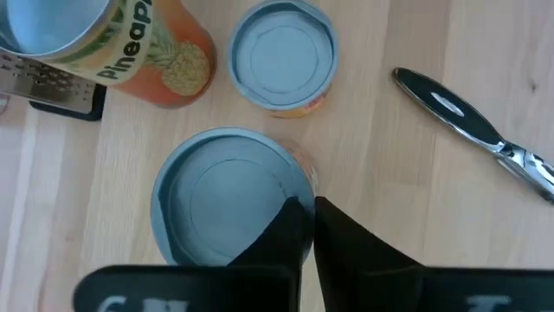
1. Horizontally speaking, is the pineapple can seen at column 143, row 50 right of the tool tip? (yes/no)
no
2. Distance from the jaw tips to the pineapple can seen at column 143, row 50 along the approach axis, in cm?
3.8 cm
3. Along the gripper's pointing direction, would the grater seen at column 64, row 94 lie beyond a 23 cm advance? (yes/no)
no
4. From the wrist camera, does the grater seen at column 64, row 94 show up left or right of the gripper?
left
